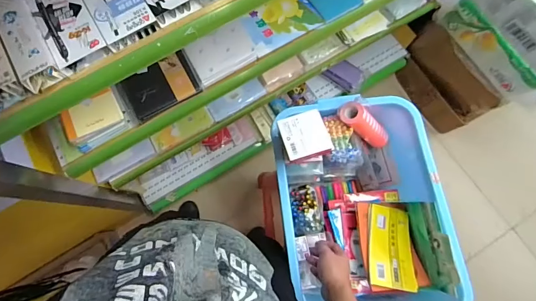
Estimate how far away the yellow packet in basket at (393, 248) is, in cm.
80.4
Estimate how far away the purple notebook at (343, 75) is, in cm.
139.9
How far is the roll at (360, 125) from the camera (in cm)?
84.0
